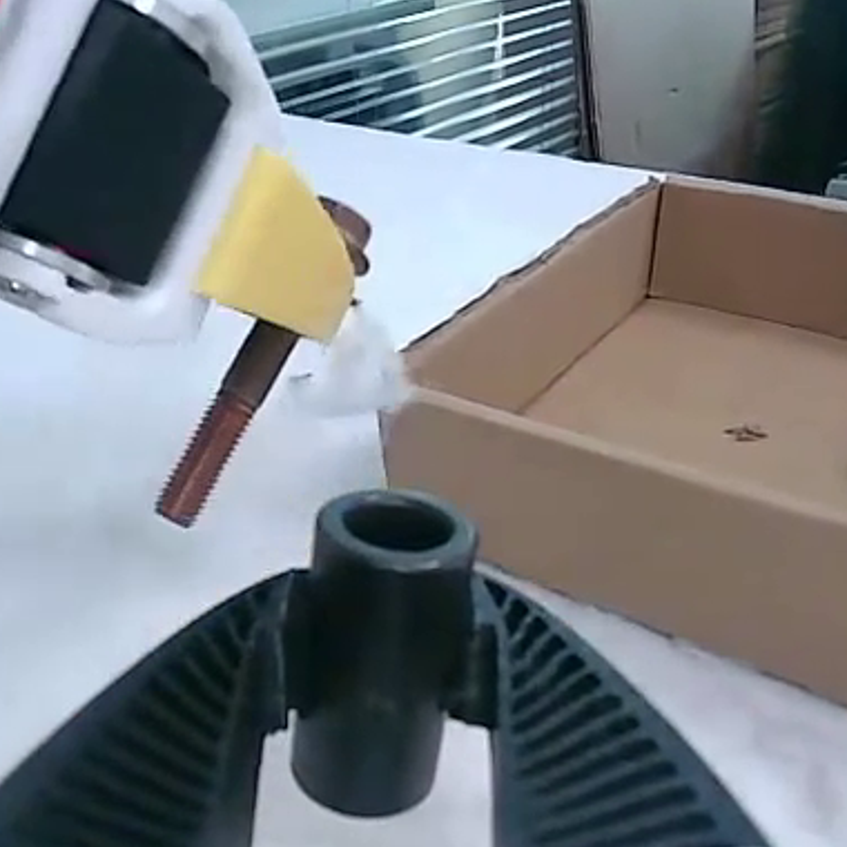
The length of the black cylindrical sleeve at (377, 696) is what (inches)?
1.6 in
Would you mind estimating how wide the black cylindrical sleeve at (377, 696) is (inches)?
0.8 in
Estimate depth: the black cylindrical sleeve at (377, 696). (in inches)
4.6 in
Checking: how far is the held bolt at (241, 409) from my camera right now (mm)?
190 mm
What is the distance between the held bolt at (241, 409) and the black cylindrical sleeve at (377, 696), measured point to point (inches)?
3.4 in
